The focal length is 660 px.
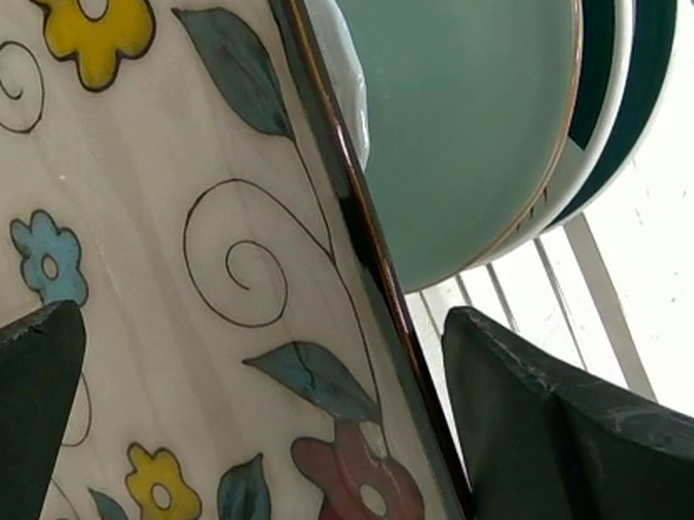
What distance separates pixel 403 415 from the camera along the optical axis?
0.142 m

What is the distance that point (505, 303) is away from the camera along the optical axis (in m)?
0.441

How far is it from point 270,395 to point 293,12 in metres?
0.093

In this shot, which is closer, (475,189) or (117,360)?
(117,360)

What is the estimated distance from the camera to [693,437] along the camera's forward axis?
0.078 meters

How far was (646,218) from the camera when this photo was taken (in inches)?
20.71

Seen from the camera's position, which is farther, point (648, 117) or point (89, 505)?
point (648, 117)

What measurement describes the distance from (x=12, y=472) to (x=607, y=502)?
0.093 metres

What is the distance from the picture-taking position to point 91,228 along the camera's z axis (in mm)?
189

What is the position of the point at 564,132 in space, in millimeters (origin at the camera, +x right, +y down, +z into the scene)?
(71, -42, 222)

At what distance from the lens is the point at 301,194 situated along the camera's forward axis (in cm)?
14.3

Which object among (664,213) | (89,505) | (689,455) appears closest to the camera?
(689,455)

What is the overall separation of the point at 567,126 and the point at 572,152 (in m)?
0.020

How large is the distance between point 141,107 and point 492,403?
4.28 inches

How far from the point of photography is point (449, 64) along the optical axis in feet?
0.795

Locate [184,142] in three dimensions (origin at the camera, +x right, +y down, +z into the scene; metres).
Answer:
(-0.040, -0.029, 0.157)

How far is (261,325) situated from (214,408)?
0.117 feet

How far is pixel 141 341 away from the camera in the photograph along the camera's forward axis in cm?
19.3

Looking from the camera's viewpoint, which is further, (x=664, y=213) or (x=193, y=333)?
(x=664, y=213)

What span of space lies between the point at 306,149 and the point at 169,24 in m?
0.045

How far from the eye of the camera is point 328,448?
161mm

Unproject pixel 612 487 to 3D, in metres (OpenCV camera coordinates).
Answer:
(0.029, 0.025, 0.075)

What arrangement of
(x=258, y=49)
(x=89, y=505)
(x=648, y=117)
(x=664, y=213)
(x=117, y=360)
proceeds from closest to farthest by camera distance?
(x=258, y=49) < (x=117, y=360) < (x=89, y=505) < (x=648, y=117) < (x=664, y=213)
